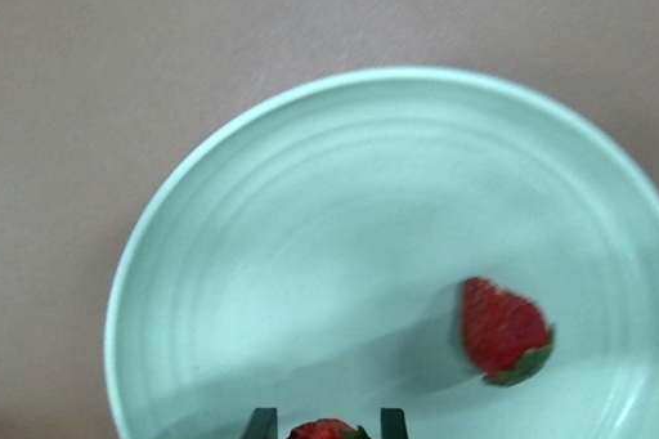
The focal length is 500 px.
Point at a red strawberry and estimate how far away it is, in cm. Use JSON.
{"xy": [506, 332], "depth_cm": 16.1}
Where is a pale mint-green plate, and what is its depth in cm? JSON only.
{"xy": [295, 263], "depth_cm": 17.8}
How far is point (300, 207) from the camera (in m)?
0.17
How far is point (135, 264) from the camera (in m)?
0.16
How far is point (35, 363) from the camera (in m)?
0.19
